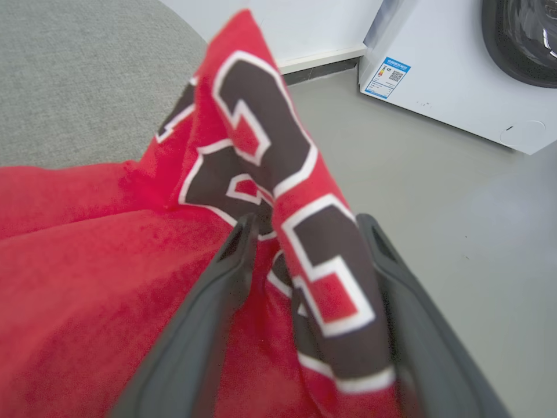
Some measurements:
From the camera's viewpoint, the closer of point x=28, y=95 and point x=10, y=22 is point x=28, y=95.
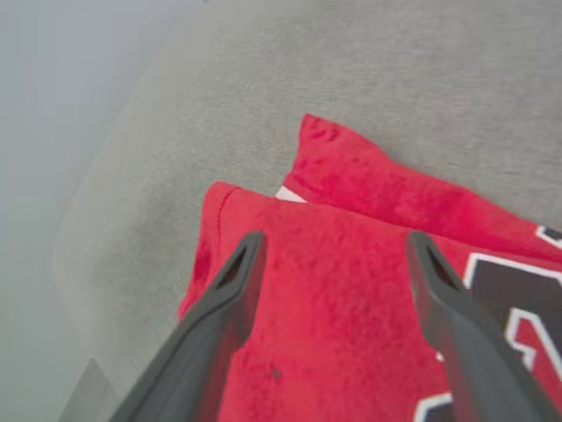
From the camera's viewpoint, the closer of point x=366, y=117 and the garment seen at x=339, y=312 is the garment seen at x=339, y=312.
